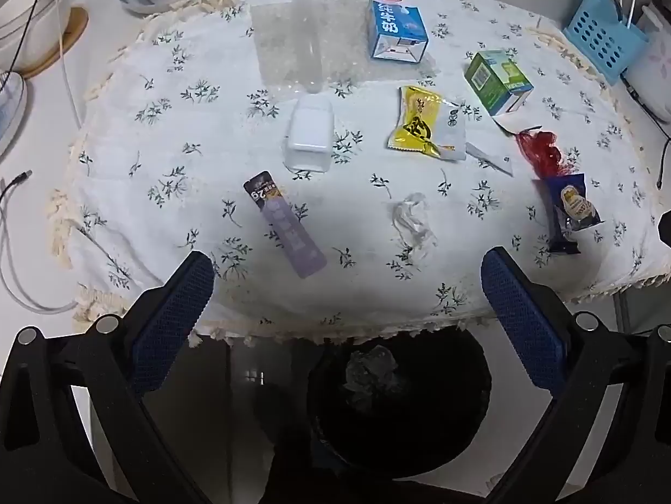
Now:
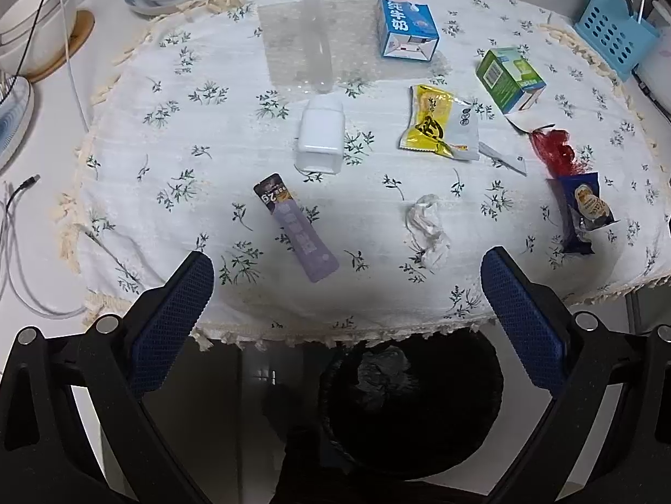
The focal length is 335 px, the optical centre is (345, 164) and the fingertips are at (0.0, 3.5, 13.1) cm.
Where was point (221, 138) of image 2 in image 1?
[212, 136]
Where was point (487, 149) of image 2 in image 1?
[474, 150]
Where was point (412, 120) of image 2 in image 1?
[400, 120]
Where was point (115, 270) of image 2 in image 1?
[106, 265]
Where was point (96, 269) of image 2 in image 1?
[87, 264]
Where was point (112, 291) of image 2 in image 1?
[103, 287]
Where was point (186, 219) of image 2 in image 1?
[176, 215]
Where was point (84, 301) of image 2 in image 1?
[75, 296]
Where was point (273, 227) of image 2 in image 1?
[262, 224]
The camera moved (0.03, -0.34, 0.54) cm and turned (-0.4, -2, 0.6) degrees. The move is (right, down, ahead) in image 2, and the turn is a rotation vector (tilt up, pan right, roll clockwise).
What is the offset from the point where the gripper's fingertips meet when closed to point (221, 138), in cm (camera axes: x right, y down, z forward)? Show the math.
Same point in image 1: (212, 136)
Lens distortion: small
Without the rotation = (212, 136) rotated by (0.4, 2, -0.6) degrees = (225, 135)
Disparity in x = 225 - 221 = 4 px, too small to triangulate
Estimated depth ~ 32.7 cm
Right of the camera ~ -12.8 cm
Down from the camera ~ -2.7 cm
Offset = (right, down, depth) - fingertips = (-12.8, -2.7, 32.7) - (0.0, 3.5, 13.1) = (-12.8, -6.2, 19.6) cm
Between the fingers? no
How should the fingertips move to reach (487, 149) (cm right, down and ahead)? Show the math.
Same point in image 1: (474, 150)
Lens distortion: small
Without the rotation = (474, 150) rotated by (0.4, 2, -0.6) degrees = (487, 146)
Disparity in y = 146 - 149 = -3 px, too small to triangulate
Estimated depth ~ 33.9 cm
Right of the camera ~ 15.4 cm
Down from the camera ~ -1.6 cm
Offset = (right, down, depth) - fingertips = (15.4, -1.6, 33.9) - (0.0, 3.5, 13.1) = (15.4, -5.1, 20.8) cm
Between the fingers? no
